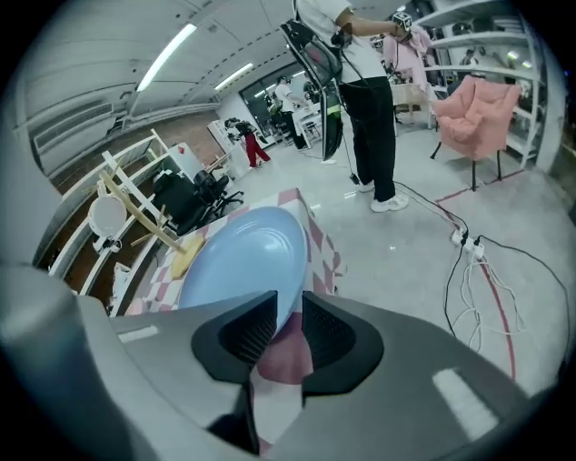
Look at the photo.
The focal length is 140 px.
**Pick the nearer of the point at (239,157) and the point at (293,152).
[a] the point at (293,152)
[b] the point at (239,157)**
[a] the point at (293,152)

**Pick the nearer of the point at (399,233) and the point at (285,153).
[a] the point at (399,233)
[b] the point at (285,153)**
[a] the point at (399,233)

**Pick the nearer of the point at (340,180) and the point at (312,225).
[a] the point at (340,180)
[b] the point at (312,225)**
[b] the point at (312,225)

**Estimate the camera's range to the point at (166,195).
[a] 42 centimetres
[b] 81 centimetres
[c] 155 centimetres
[d] 22 centimetres**
[c] 155 centimetres

**How far off is the point at (239,157) from the point at (399,233)?
[a] 677 centimetres
[b] 188 centimetres
[c] 288 centimetres
[d] 441 centimetres**
[d] 441 centimetres

